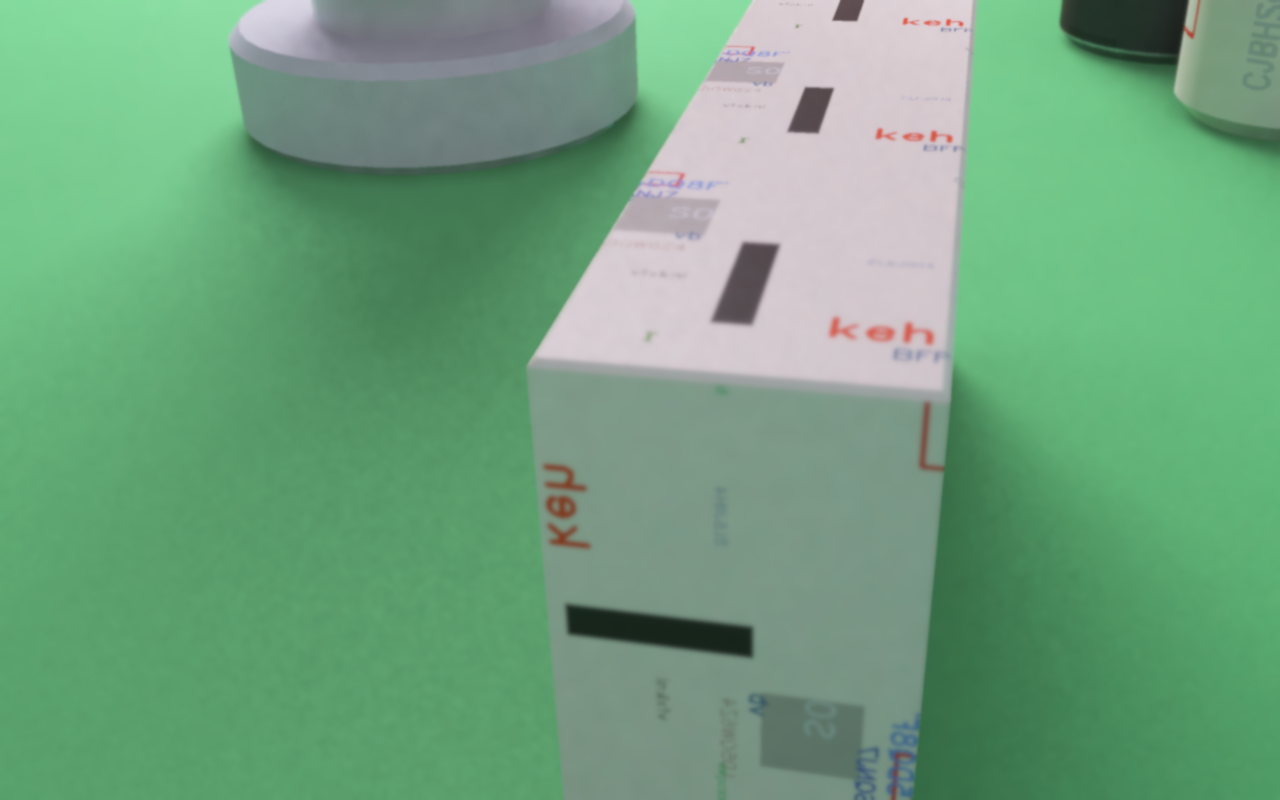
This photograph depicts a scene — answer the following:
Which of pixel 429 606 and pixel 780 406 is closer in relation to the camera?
pixel 780 406

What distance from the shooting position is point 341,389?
0.994ft

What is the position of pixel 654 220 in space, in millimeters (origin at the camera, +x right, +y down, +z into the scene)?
(2, -21, 158)

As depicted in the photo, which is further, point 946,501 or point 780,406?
point 946,501

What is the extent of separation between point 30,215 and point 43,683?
0.221m

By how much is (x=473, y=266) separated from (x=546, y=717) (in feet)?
0.565

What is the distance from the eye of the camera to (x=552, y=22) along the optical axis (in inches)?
17.09

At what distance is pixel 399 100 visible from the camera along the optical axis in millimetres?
402

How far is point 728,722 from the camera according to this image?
0.483 ft

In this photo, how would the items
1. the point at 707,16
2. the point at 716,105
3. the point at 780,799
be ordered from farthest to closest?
the point at 707,16, the point at 716,105, the point at 780,799

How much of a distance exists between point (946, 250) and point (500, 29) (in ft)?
1.011

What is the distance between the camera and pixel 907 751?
0.144m

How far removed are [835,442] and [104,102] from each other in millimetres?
438

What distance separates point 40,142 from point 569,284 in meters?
0.222

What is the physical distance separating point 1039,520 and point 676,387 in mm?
145

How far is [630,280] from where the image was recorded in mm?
144

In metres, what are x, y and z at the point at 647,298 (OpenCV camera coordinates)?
(0.001, -0.011, 0.140)

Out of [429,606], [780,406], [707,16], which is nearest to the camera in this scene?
[780,406]

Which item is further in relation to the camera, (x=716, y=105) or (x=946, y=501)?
(x=946, y=501)

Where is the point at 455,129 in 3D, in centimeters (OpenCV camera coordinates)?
(-5.6, -8.2, 40.8)

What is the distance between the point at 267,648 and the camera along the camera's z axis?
227 millimetres

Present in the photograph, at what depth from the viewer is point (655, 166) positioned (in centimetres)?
17.3

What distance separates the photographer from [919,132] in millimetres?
181
